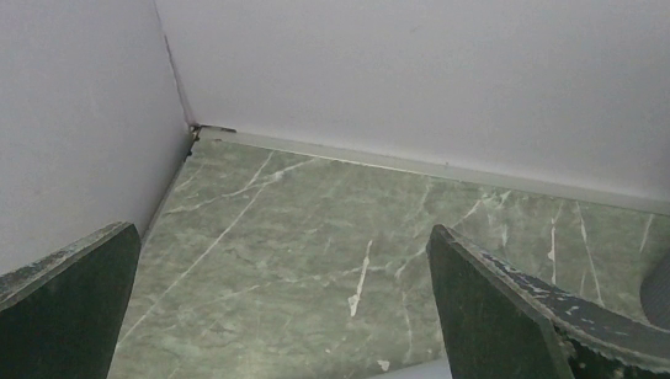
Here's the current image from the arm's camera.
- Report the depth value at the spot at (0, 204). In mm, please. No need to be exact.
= 447
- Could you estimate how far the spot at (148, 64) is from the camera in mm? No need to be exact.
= 652
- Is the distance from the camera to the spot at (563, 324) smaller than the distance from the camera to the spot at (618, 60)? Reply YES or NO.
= YES
